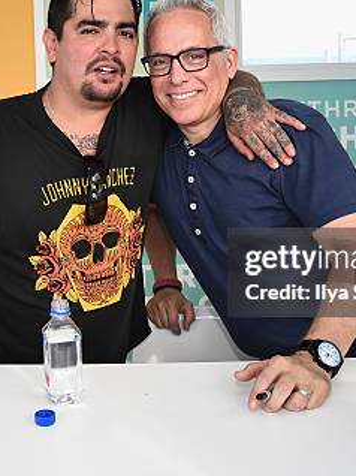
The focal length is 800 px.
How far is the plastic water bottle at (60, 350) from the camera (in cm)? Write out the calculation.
Endpoints: (60, 297), (65, 404)
Actual size ≈ 19.3 cm
Apparent size = √((65 − 60)² + (404 − 297)²) = 107 px
Distance = focal length × actual size / apparent size = 800 × 19.3 / 107 = 144.3 cm
